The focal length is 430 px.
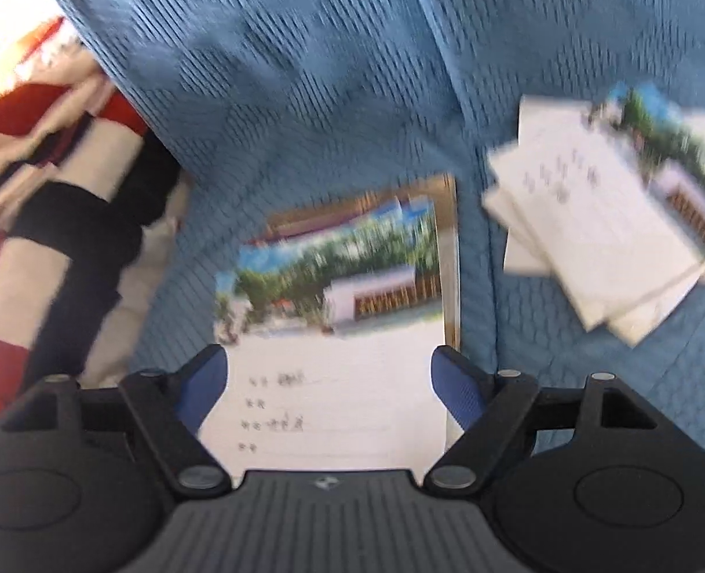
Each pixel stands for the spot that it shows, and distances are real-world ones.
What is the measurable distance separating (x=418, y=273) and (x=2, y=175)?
1.763 feet

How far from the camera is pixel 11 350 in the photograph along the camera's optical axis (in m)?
0.310

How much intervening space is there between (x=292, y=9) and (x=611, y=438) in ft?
1.271

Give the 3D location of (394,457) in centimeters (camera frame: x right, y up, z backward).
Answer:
(2.4, -9.3, -22.1)

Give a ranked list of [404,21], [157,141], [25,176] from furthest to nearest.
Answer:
[157,141] → [25,176] → [404,21]

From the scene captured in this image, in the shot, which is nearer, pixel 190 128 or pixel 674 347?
pixel 674 347

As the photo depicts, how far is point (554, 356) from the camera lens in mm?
251

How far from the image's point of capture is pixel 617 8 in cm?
24.7

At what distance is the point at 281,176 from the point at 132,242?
0.192 m

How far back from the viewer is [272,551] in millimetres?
44

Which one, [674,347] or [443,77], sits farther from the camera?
[443,77]

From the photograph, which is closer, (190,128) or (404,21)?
(404,21)

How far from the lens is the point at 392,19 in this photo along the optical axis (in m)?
0.311

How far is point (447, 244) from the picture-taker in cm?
31.9

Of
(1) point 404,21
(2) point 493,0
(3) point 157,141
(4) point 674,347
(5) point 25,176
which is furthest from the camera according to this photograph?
(3) point 157,141

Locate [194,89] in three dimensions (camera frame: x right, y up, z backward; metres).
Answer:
(-0.172, 0.214, -0.411)

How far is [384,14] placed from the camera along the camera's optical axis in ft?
1.010

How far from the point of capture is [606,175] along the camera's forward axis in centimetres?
28.8

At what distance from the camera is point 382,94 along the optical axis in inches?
15.38

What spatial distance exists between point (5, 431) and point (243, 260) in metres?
0.304

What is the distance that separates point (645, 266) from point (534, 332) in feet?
0.302

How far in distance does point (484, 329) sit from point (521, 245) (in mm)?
70

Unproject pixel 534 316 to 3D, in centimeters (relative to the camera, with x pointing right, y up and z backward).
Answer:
(12.3, -2.2, -27.2)
